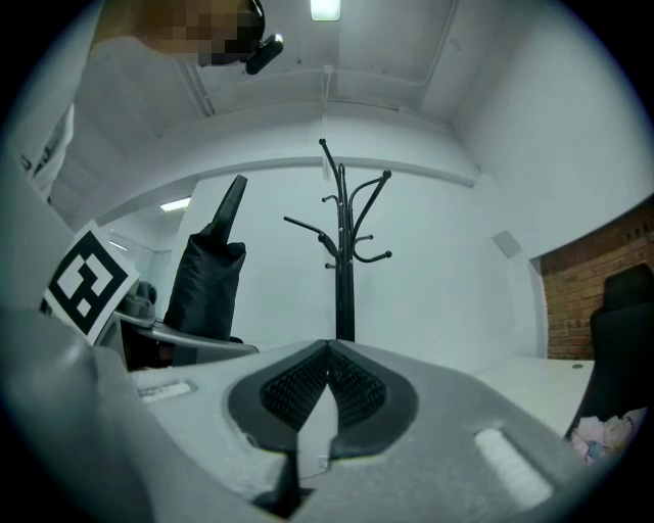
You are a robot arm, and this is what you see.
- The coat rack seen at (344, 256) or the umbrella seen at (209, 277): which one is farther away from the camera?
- the coat rack
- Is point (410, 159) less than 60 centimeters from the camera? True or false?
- false
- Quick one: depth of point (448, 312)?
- 70.3 centimeters
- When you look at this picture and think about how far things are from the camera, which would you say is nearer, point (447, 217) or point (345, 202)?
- point (345, 202)
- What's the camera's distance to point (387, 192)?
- 95.5 centimeters
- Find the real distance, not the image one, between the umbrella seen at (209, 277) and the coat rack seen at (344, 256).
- 35.5 centimeters
